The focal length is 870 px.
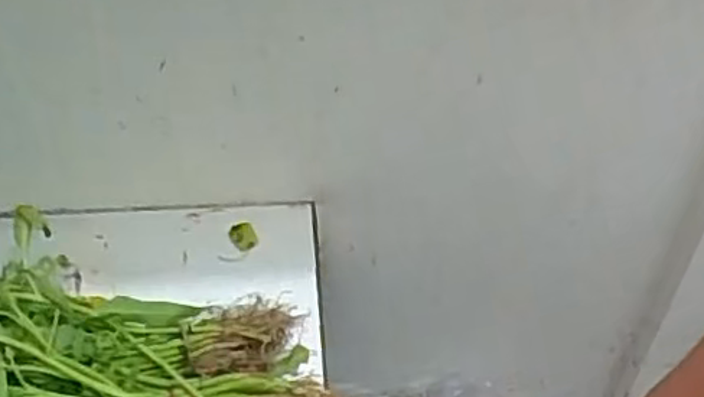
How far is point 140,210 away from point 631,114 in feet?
1.812

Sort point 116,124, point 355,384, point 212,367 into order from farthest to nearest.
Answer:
point 355,384 → point 116,124 → point 212,367

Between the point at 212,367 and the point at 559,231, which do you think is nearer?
the point at 212,367

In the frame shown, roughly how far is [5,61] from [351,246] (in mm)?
426

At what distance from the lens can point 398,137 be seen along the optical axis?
950 mm

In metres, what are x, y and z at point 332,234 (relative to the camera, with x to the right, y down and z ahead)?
(-0.022, 0.043, 1.034)

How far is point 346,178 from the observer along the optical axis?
3.236 feet

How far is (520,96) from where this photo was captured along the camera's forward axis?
3.012 feet

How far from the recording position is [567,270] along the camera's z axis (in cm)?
110.4

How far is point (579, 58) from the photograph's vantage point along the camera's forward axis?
2.901 ft

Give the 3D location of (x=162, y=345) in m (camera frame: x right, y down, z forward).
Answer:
(-0.172, 0.134, 0.803)

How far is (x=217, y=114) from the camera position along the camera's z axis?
0.918 m

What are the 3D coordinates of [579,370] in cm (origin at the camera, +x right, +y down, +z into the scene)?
(33.3, 25.2, 125.2)

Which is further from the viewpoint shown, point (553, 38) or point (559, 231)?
point (559, 231)

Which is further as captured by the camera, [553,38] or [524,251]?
[524,251]

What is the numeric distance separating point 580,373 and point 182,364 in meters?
0.677

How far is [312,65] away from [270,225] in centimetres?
19.6

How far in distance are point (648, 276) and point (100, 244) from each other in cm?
68.5

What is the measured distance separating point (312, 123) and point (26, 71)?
0.281 meters

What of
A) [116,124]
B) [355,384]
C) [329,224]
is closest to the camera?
[116,124]

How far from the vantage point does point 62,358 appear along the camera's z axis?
0.728m

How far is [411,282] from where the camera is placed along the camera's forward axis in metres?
1.091

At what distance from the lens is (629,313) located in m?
1.163
